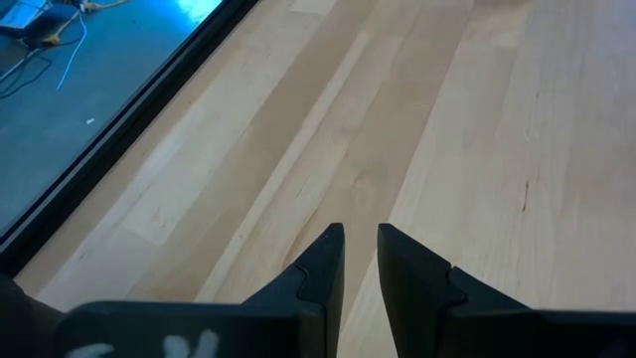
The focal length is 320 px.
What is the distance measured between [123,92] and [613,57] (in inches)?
83.43

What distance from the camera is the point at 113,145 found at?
0.283 m

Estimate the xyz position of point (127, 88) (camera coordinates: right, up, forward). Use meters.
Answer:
(-1.113, 0.545, 1.838)

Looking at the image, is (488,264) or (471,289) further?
(488,264)

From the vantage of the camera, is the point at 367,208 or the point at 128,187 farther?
the point at 128,187

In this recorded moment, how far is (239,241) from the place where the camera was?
0.217 metres

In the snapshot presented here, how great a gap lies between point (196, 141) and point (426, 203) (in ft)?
0.641

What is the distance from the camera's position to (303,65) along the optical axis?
1.003ft

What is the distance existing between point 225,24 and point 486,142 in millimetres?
300

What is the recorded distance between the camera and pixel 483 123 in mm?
233

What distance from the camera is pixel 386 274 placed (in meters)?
0.091

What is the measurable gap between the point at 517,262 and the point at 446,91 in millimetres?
140

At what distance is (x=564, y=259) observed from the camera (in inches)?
6.89

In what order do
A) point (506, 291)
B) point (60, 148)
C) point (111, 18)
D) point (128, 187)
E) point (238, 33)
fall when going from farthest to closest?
point (111, 18) > point (60, 148) > point (238, 33) > point (128, 187) > point (506, 291)

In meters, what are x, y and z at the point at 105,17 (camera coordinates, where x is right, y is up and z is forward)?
(-1.618, 1.242, 2.395)

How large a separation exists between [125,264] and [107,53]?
8.031ft

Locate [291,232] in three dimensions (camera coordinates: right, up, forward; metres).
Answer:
(-0.019, -0.033, 0.214)

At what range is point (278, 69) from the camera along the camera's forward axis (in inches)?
12.19

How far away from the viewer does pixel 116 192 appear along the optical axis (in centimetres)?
26.2

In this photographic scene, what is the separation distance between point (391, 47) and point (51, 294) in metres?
0.332

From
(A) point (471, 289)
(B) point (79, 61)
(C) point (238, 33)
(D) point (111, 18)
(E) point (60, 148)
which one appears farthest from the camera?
(D) point (111, 18)

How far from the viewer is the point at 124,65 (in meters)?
1.980

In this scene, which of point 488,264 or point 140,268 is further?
point 140,268
